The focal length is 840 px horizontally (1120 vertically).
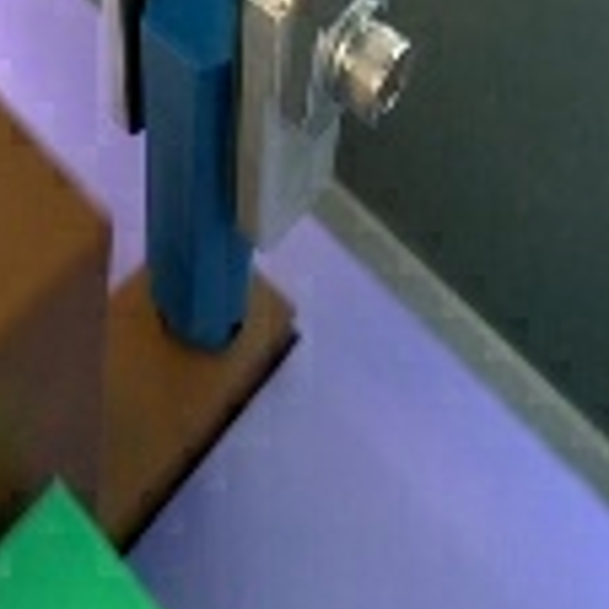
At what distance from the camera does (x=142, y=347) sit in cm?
17.4

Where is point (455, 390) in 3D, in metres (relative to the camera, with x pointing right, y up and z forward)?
(0.033, -0.015, 0.198)

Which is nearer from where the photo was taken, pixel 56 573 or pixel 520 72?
pixel 56 573

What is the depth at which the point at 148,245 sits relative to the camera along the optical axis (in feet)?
0.541

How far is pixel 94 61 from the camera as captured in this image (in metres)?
0.220

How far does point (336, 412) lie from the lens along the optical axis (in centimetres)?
18.8

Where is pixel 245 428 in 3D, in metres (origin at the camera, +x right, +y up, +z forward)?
(-0.013, -0.020, 0.181)

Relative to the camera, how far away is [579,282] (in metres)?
0.261

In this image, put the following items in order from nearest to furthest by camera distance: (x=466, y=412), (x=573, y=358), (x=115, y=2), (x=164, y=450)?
(x=115, y=2) < (x=164, y=450) < (x=466, y=412) < (x=573, y=358)

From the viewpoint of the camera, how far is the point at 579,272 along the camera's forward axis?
0.855 ft

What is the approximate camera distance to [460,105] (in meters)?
0.265

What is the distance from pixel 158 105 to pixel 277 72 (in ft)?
0.093

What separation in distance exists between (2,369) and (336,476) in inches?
3.91

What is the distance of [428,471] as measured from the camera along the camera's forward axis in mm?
187

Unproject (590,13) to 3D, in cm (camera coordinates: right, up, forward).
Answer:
(7.5, 5.8, 24.0)

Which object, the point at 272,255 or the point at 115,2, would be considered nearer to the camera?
the point at 115,2

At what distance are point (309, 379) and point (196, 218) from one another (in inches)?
2.02

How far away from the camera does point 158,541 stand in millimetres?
165

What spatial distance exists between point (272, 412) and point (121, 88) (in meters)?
0.066

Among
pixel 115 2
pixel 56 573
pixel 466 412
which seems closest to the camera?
pixel 56 573

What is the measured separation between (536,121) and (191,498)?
140 mm

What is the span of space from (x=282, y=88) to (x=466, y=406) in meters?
0.095

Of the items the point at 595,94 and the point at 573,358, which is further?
the point at 573,358
